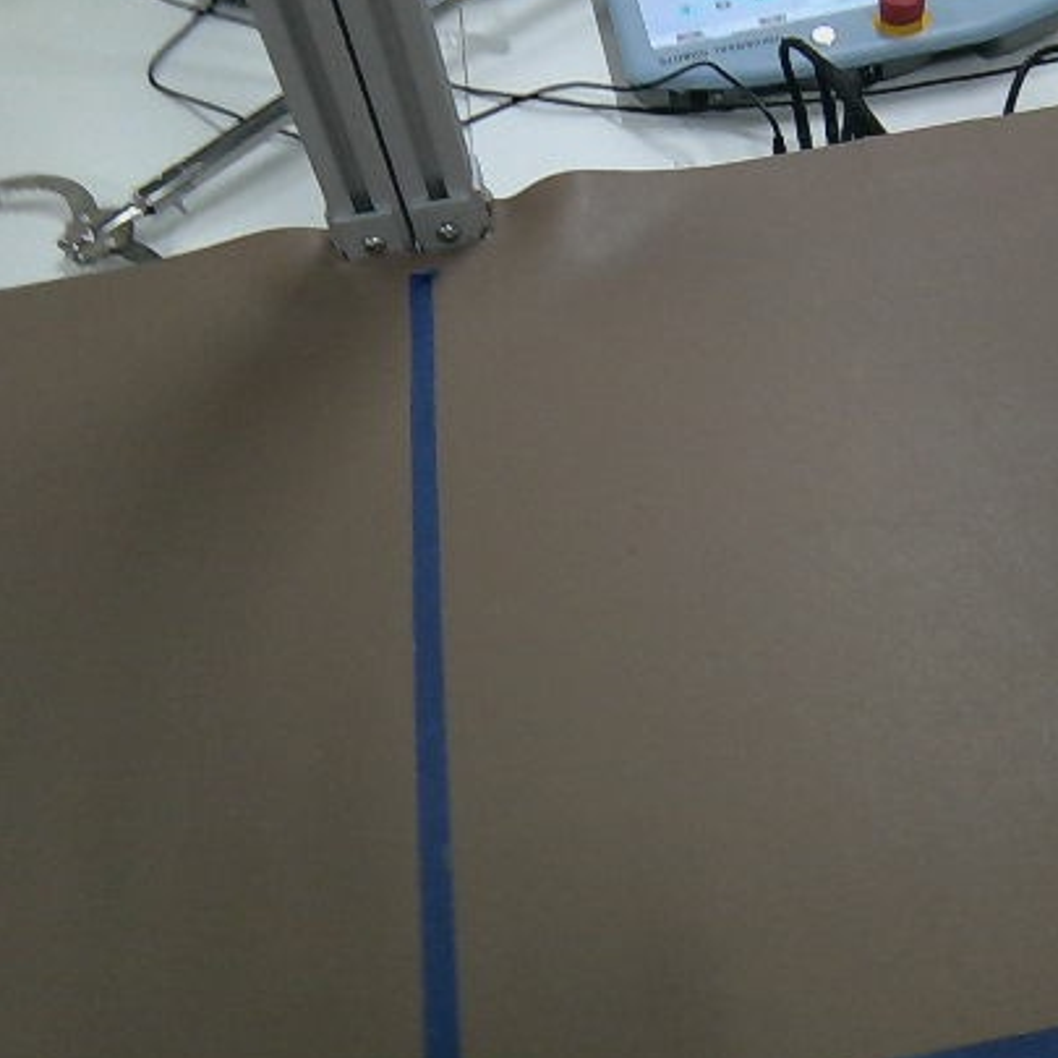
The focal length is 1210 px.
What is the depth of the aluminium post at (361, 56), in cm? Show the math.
Real span ≈ 6.3 cm
Opposite edges: (279, 80), (435, 35)
Apparent span = √((435 - 279)² + (80 - 35)²) = 162 px
Distance from the camera = focal length · real span / apparent span = 1210 · 6.3 / 162 = 47.1 cm
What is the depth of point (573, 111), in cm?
77.8
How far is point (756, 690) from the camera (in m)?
0.40
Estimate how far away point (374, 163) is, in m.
0.50
